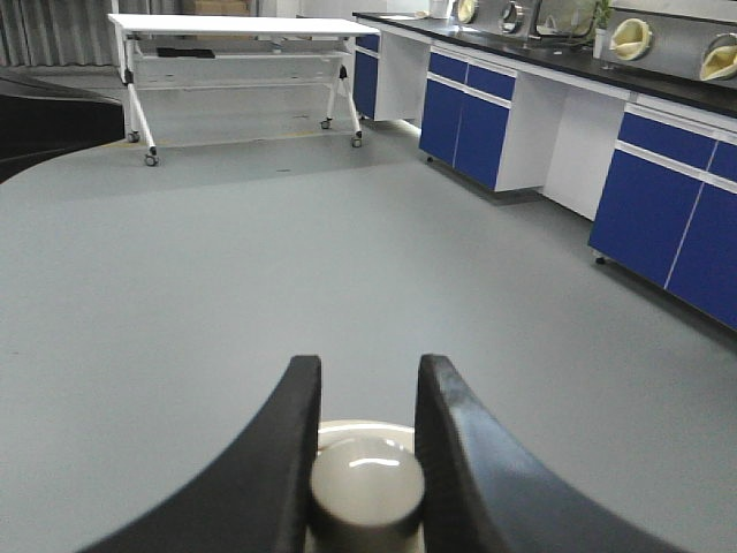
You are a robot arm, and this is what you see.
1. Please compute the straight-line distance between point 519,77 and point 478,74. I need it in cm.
approx. 29.3 cm
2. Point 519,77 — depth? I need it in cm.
approx. 267.1 cm
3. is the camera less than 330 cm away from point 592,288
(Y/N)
Y
